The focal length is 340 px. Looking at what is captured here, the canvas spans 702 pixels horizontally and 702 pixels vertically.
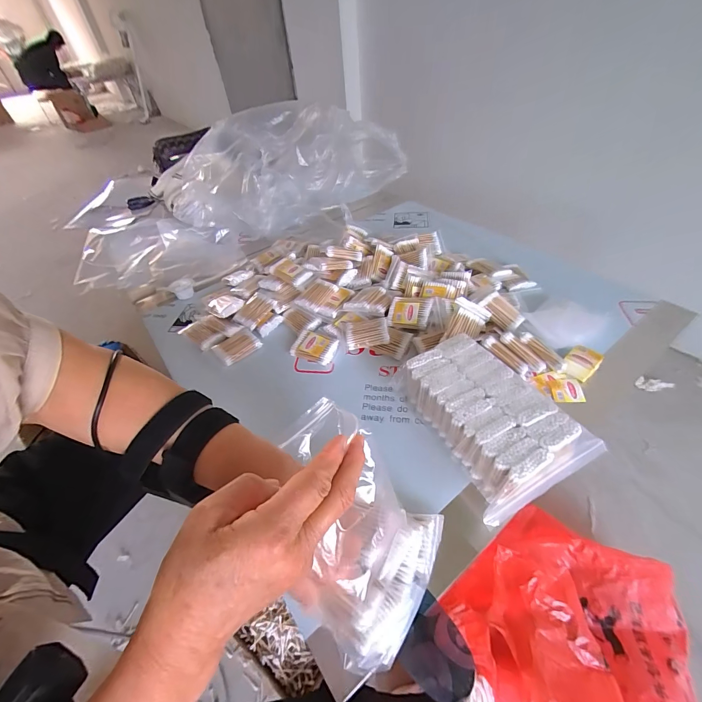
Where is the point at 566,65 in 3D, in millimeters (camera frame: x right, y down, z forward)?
(326, -432, 506)

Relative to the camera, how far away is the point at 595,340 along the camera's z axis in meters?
0.555

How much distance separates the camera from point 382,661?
0.998 ft

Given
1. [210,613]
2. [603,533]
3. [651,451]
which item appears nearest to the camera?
[210,613]

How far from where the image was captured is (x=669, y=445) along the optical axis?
89.3cm

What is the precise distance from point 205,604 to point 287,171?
37.54 inches

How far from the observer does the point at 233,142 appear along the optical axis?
865mm

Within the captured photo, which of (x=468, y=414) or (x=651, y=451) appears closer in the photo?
(x=468, y=414)

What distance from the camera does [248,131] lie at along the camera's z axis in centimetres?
85.1

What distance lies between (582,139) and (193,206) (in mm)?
913

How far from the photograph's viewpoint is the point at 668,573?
2.045 feet

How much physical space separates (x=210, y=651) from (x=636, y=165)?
3.973 ft

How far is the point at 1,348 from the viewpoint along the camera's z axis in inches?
8.46

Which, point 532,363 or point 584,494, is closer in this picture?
point 532,363

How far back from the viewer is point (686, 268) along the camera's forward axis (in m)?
1.211

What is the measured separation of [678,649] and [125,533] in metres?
1.158

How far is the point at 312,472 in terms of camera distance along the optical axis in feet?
0.684

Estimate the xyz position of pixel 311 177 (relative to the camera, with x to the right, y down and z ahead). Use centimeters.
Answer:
(-10.6, -46.6, 90.3)

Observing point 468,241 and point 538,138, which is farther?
point 468,241

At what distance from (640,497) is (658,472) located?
0.087 metres

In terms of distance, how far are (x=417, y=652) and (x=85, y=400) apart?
0.370 metres

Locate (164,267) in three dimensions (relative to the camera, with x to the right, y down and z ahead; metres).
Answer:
(-0.465, -0.209, 0.838)

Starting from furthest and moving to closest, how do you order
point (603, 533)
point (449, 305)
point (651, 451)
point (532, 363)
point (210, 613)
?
point (651, 451) > point (603, 533) > point (449, 305) > point (532, 363) > point (210, 613)
